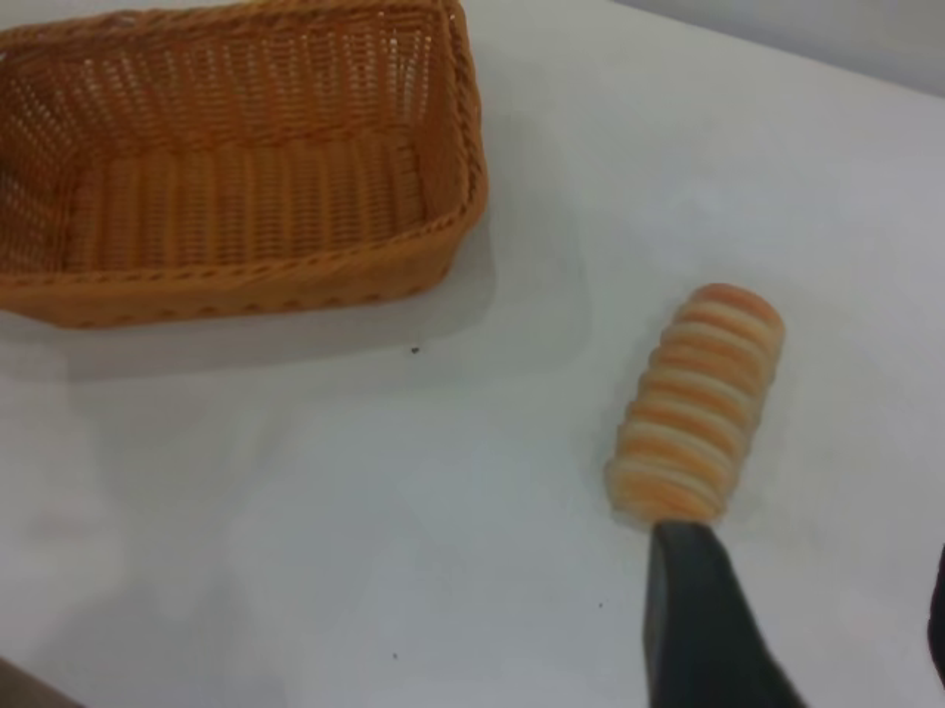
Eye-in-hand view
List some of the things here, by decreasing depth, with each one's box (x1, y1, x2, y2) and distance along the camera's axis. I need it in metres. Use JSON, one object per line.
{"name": "brown wicker basket", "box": [0, 0, 487, 327], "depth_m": 0.605}
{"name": "bread loaf", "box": [605, 285, 786, 522], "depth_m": 0.454}

